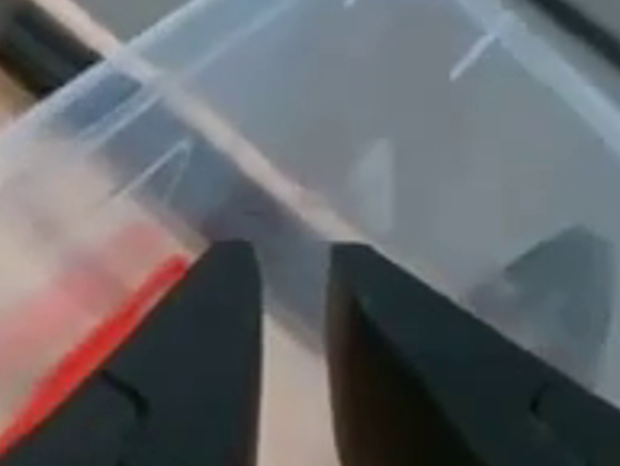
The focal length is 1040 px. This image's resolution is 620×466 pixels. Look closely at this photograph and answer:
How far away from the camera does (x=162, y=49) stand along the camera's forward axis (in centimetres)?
23.8

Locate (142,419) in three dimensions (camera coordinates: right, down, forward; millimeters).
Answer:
(-11, 12, 68)

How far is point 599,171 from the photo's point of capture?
0.903 feet

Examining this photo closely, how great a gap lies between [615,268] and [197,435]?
0.22 metres

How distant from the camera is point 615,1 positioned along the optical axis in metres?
1.90

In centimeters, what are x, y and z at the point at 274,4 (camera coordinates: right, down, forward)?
(-0.9, -5.7, 25.4)

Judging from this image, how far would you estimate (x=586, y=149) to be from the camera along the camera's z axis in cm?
27.6

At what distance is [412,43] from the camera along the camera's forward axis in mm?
275

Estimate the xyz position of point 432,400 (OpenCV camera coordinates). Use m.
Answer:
(0.008, 0.011, 0.075)

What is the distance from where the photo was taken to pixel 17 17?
0.35 metres

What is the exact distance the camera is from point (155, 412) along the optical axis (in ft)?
0.23

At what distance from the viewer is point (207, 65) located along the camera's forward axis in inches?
9.97

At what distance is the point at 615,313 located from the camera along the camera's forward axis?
27.2 centimetres
